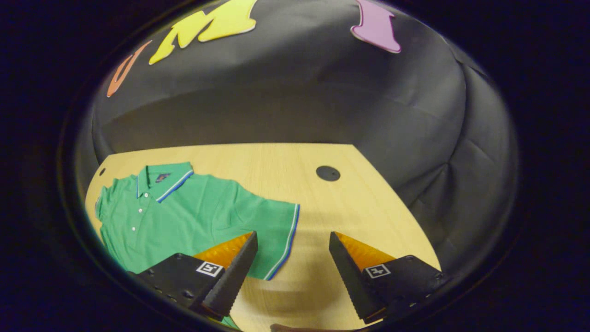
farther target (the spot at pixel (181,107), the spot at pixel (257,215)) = the spot at pixel (181,107)
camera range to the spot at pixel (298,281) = 4.9 in
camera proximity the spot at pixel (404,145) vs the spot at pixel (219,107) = the spot at pixel (219,107)
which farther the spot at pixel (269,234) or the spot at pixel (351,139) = the spot at pixel (351,139)
